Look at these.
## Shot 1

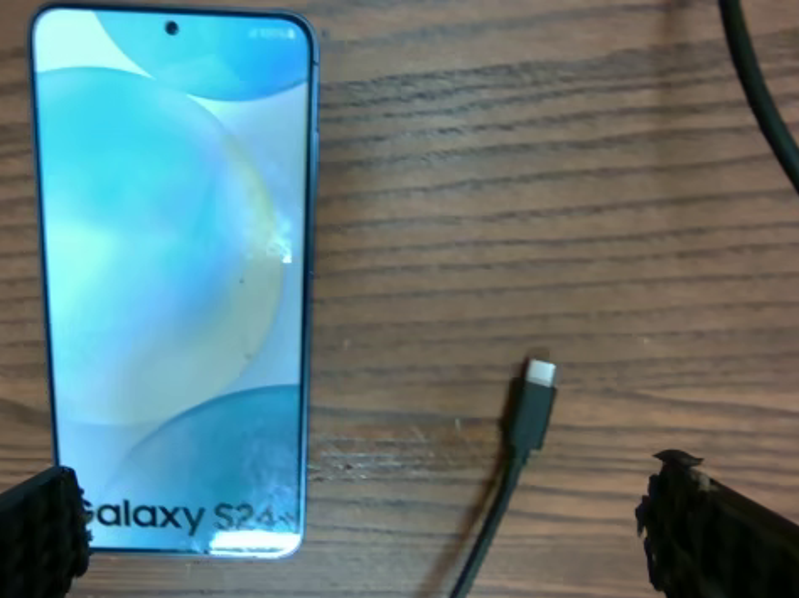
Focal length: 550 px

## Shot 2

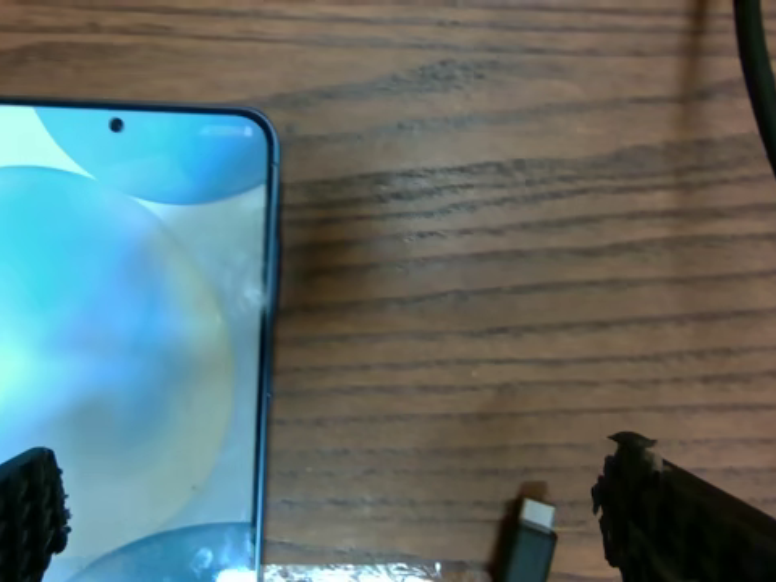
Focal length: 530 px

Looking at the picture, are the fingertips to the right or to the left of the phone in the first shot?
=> Right
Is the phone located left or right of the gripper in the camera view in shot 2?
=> Left
